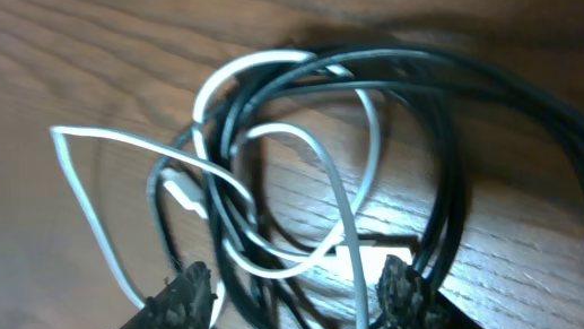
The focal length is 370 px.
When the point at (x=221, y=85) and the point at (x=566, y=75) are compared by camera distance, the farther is the point at (x=221, y=85).
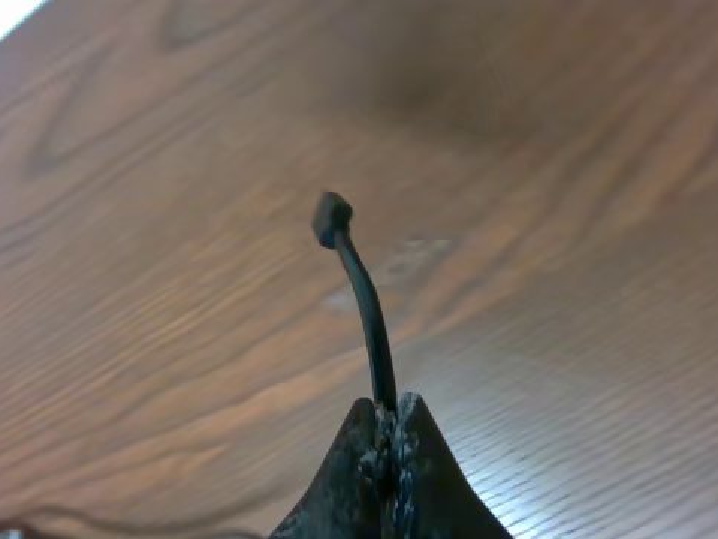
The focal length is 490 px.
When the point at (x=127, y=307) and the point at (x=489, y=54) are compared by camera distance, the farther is the point at (x=127, y=307).
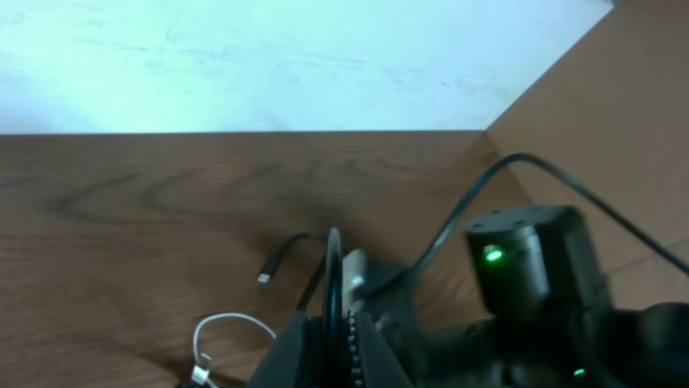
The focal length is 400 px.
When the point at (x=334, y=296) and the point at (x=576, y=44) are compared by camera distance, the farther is the point at (x=576, y=44).
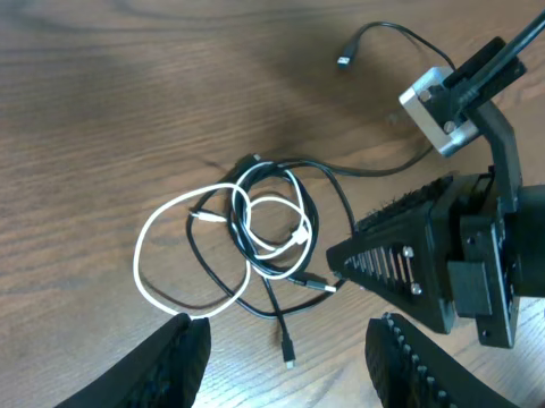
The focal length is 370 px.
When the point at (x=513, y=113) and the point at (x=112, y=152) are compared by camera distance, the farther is the point at (x=513, y=113).
